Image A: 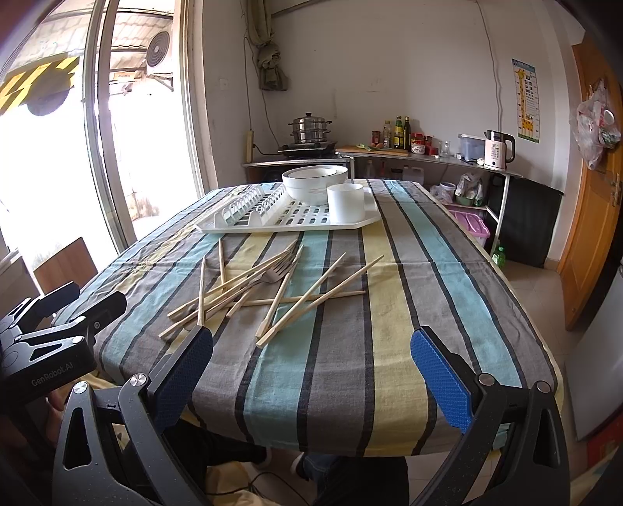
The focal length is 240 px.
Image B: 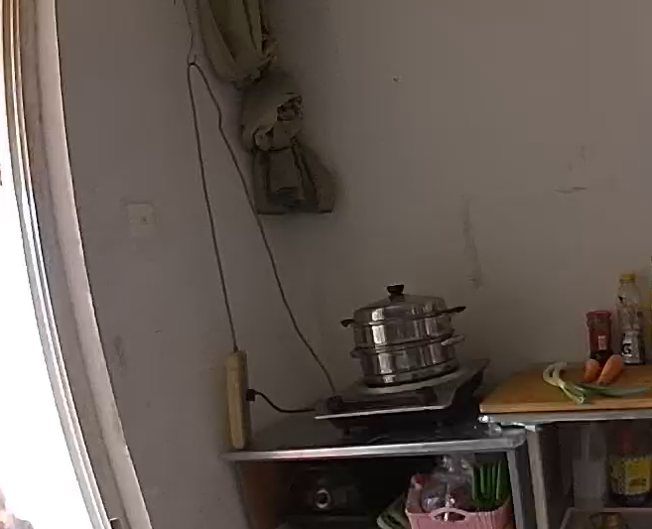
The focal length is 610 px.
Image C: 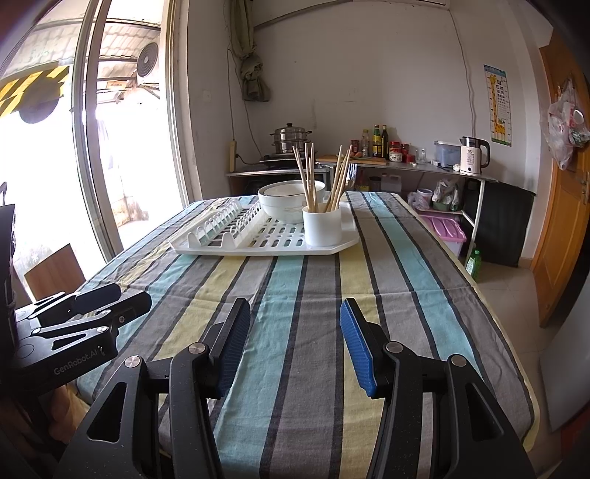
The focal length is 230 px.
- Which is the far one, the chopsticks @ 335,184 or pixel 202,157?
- Pixel 202,157
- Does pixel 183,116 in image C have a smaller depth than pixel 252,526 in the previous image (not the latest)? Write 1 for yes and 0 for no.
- 1
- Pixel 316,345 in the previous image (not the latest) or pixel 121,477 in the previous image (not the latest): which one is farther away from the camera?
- Pixel 316,345 in the previous image (not the latest)
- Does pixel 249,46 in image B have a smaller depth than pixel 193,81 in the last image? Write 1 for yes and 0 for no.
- 0
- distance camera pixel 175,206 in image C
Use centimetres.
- 144.2 cm
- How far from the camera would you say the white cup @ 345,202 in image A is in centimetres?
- 40.6 cm
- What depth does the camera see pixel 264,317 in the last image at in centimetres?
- 26.1 cm
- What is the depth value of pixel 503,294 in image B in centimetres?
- 156.9 cm
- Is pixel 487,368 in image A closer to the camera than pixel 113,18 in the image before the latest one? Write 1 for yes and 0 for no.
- 1
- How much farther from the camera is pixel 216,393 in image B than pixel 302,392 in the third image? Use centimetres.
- 127.7 cm
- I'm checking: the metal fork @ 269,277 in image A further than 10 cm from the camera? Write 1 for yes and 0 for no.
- 1
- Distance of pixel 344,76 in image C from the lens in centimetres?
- 136.2 cm
